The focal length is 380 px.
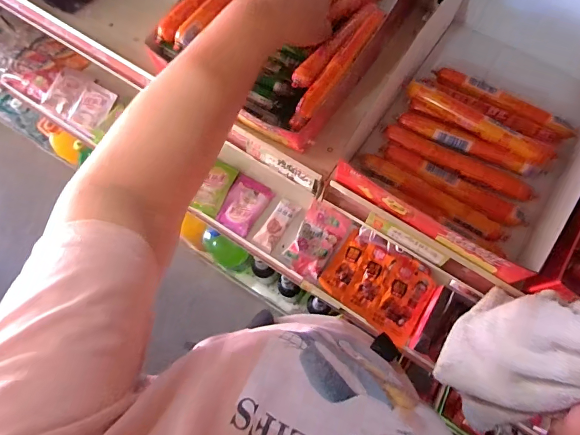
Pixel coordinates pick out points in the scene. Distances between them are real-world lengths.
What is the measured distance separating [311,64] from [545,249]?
27.4 cm

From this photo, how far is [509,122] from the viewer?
38.0 cm

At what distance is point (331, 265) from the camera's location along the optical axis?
75.7cm

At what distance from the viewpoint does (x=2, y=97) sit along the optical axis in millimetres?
1137

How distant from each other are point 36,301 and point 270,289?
1.00 meters

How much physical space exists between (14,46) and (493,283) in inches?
45.68

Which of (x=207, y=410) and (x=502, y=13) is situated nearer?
(x=207, y=410)

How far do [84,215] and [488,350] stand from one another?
317 millimetres

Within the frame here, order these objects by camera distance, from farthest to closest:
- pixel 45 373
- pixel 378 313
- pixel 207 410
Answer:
pixel 378 313, pixel 207 410, pixel 45 373

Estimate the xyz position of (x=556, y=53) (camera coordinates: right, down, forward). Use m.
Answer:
(0.299, -0.184, 0.392)

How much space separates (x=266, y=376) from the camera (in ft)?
0.90

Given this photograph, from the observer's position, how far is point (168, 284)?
1.36 metres

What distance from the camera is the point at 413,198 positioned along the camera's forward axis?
14.41 inches

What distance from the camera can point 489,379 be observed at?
0.30 meters

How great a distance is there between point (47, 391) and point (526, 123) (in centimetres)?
44.8

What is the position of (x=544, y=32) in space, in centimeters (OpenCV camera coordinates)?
(28.4, -20.6, 38.9)

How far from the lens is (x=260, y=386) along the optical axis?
26.4cm

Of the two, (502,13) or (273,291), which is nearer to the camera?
(502,13)

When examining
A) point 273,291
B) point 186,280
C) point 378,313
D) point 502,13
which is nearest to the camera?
point 502,13

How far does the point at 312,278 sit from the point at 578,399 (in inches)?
20.71

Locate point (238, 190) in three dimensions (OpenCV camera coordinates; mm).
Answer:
(-108, -60, 817)

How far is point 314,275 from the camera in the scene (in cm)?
75.5

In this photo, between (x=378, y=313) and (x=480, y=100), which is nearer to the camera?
(x=480, y=100)
